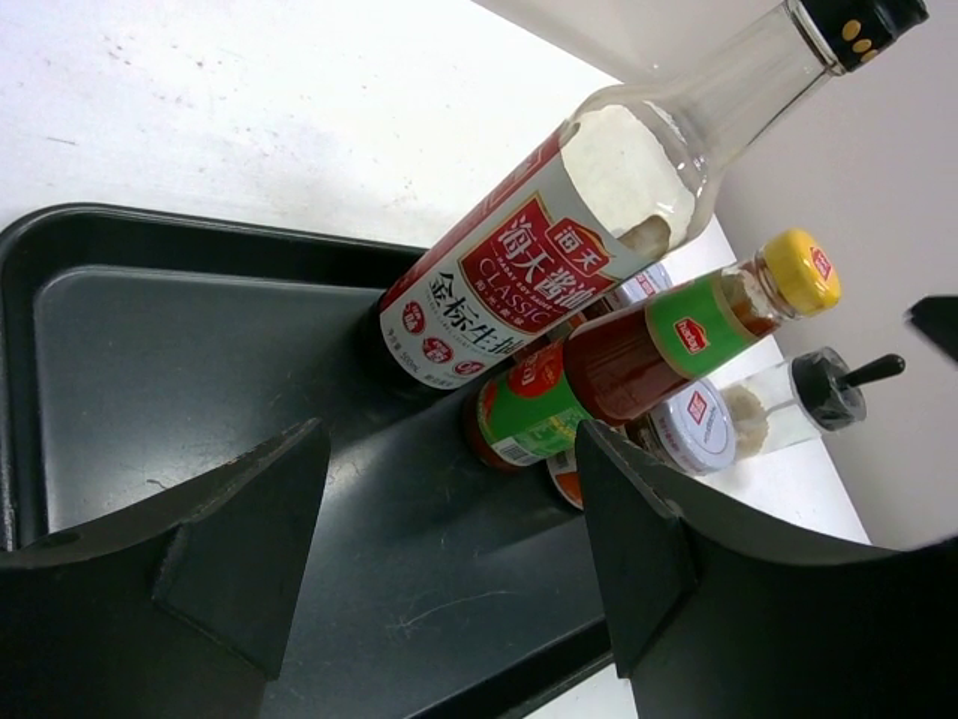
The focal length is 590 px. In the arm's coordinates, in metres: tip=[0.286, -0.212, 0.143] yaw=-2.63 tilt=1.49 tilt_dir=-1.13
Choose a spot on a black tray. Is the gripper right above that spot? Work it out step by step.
Black tray: pixel (171, 340)
Spot straight below the gripper: (259, 549)
Error right in the image ≈ -0.056 m
Error up in the image ≈ 0.078 m
Image right, in the arm's axes = (cos(yaw), sin(yaw)) = (cos(-2.63), sin(-2.63)) = (-0.872, -0.490)
Image up, in the arm's axes = (-sin(yaw), cos(yaw)) = (0.490, -0.872)
Move = error right * image right + error up * image up = -0.056 * (-0.872, -0.490) + 0.078 * (0.490, -0.872) = (0.087, -0.041) m
Target = tip + move = (0.286, -0.212) + (0.087, -0.041) = (0.373, -0.253) m
Length of the move = sqrt(0.087^2 + (-0.041)^2) = 0.096 m
Lined up (within 0.02 m)? 0.096 >= 0.02, so no
